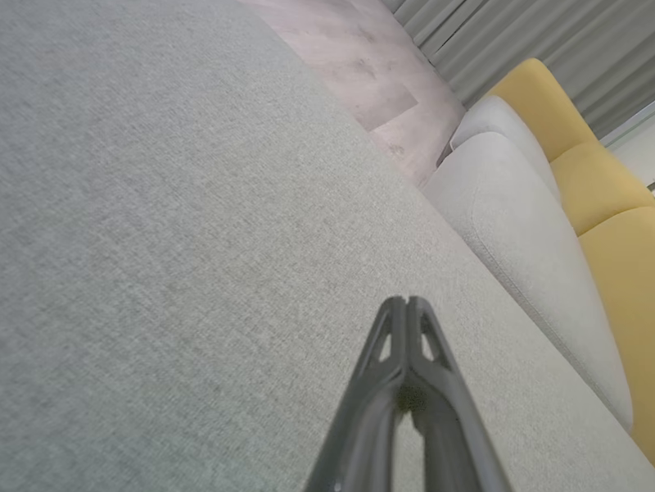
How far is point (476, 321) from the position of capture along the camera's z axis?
0.998 feet

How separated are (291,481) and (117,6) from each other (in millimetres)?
276

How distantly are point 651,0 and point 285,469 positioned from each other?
3.751 metres

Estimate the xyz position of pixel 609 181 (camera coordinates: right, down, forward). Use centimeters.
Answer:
(125.5, -29.9, 161.1)

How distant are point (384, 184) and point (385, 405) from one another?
0.300 metres

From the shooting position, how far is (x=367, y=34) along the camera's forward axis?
223.3cm

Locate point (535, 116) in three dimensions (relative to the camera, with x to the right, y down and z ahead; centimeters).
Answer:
(131.0, -83.3, 239.1)

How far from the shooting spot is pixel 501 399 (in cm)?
25.9

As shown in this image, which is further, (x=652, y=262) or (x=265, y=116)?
(x=652, y=262)

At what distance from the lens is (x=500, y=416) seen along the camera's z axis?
24.6cm

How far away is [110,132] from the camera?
0.195m

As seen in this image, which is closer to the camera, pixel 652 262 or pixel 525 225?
pixel 525 225

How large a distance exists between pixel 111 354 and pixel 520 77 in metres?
2.823

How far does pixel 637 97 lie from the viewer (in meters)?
2.739

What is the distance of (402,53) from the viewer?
2.643 meters

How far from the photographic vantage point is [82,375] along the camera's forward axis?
13.3 cm

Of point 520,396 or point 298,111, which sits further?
point 298,111

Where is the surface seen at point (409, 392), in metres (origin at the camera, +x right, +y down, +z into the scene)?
(0.015, 0.028, 0.072)

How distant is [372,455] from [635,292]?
1263 mm

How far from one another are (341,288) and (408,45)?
3.187 m

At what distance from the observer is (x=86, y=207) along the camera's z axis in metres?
0.166

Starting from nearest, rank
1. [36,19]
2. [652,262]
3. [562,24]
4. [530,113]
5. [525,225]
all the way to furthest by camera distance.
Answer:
[36,19] → [525,225] → [652,262] → [530,113] → [562,24]

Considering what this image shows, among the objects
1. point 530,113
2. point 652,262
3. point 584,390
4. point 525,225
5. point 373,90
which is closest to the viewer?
point 584,390
